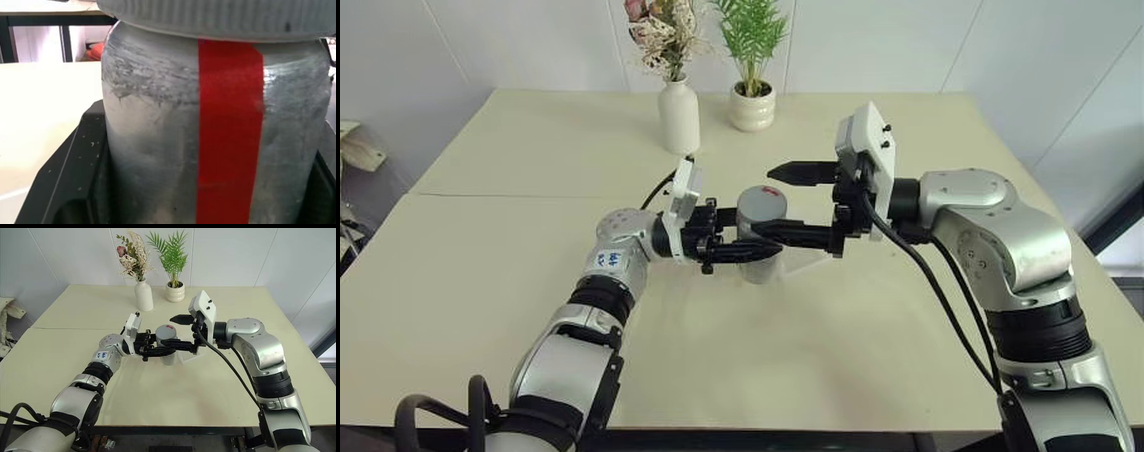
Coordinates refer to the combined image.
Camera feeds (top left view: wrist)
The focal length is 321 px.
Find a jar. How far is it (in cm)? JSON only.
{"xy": [212, 156], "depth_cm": 5.7}
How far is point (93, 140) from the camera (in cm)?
6.8
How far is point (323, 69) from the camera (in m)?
0.06
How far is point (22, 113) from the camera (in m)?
0.43
